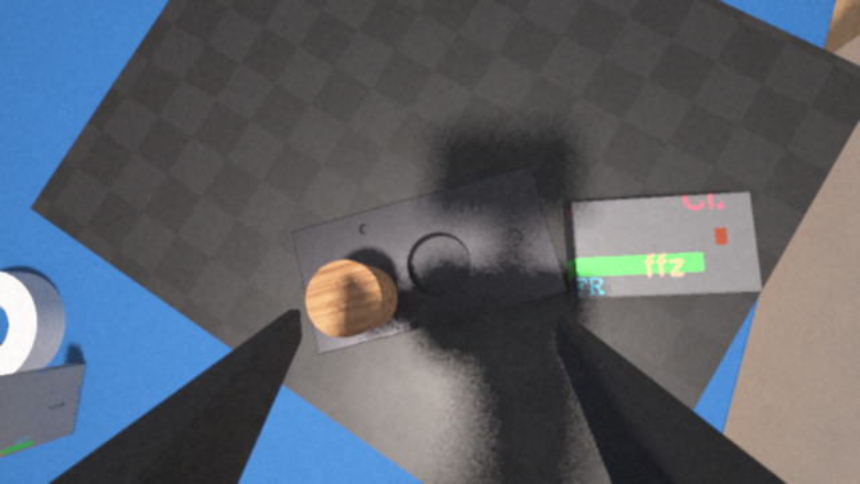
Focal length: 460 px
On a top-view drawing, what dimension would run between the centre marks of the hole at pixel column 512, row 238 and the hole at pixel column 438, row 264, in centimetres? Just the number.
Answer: 4.1
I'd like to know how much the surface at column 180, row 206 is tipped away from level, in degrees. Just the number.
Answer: 0
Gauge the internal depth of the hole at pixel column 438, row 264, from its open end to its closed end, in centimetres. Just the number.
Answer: 1.8
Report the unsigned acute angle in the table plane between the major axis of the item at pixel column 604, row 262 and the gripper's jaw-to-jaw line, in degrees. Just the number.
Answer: 3
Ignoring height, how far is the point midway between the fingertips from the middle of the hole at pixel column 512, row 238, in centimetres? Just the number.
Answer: 5.3
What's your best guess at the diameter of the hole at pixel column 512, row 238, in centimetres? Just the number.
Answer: 1.0
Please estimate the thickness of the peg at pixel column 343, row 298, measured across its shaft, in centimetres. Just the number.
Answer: 3.4
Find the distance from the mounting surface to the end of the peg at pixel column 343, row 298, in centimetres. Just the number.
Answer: 4.2
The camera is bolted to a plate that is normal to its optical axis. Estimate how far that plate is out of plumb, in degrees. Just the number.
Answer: 81
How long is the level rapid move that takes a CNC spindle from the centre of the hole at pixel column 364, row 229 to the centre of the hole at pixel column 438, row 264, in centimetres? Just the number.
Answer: 4.5
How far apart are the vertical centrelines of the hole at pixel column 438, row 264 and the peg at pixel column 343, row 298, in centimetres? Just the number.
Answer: 4.3
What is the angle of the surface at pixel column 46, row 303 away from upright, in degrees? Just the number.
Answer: 0
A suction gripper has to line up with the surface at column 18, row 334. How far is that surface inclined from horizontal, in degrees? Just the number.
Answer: 0
